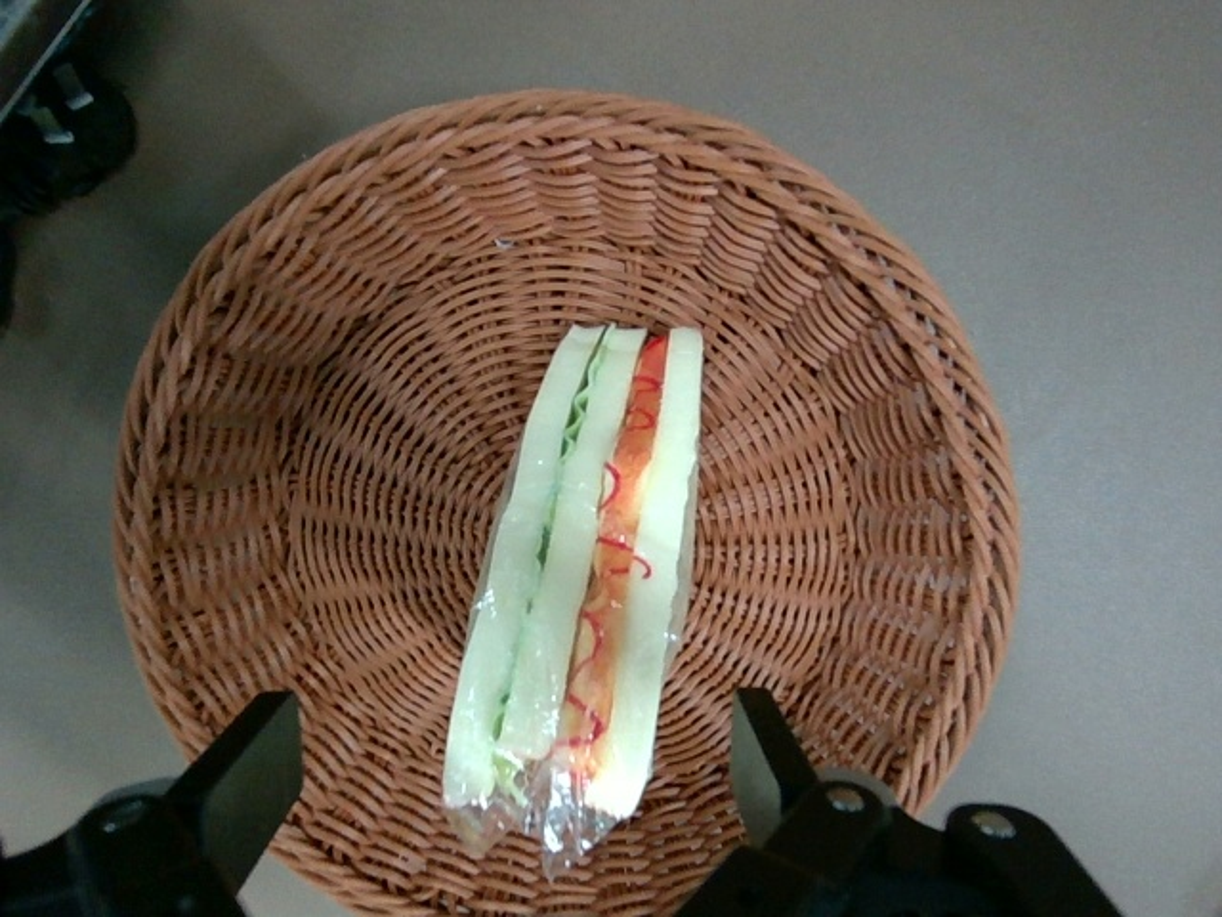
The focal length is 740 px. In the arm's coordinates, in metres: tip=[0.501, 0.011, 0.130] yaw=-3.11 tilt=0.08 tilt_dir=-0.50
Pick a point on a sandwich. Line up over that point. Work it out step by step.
Sandwich: pixel (590, 554)
Spot straight below the gripper: (567, 686)
Error right in the picture ≈ 0.003 m
Error up in the picture ≈ 0.026 m
Picture right, in the arm's axes = (cos(yaw), sin(yaw)) = (cos(-3.11), sin(-3.11)) = (-1.000, -0.032)
Picture up, in the arm's axes = (-sin(yaw), cos(yaw)) = (0.032, -1.000)
Move = error right × picture right + error up × picture up = 0.003 × (-1.000, -0.032) + 0.026 × (0.032, -1.000) = (-0.002, -0.026) m
Goal = tip + move = (0.501, 0.011) + (-0.002, -0.026) = (0.499, -0.015) m
Length of the move = √((-0.002)² + (-0.026)²) = 0.026 m
Lined up already (within 0.02 m)? 0.026 ≥ 0.02, so no
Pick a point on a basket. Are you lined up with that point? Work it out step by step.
Basket: pixel (289, 381)
Spot straight below the gripper: (567, 686)
Error right in the picture ≈ -0.113 m
Error up in the picture ≈ 0.072 m
Picture right, in the arm's axes = (cos(yaw), sin(yaw)) = (cos(-3.11), sin(-3.11)) = (-1.000, -0.032)
Picture up, in the arm's axes = (-sin(yaw), cos(yaw)) = (0.032, -1.000)
Move = error right × picture right + error up × picture up = -0.113 × (-1.000, -0.032) + 0.072 × (0.032, -1.000) = (0.115, -0.068) m
Goal = tip + move = (0.501, 0.011) + (0.115, -0.068) = (0.616, -0.057) m
Length of the move = √(0.115² + (-0.068)²) = 0.134 m
Lined up (within 0.02 m)? 0.134 ≥ 0.02, so no
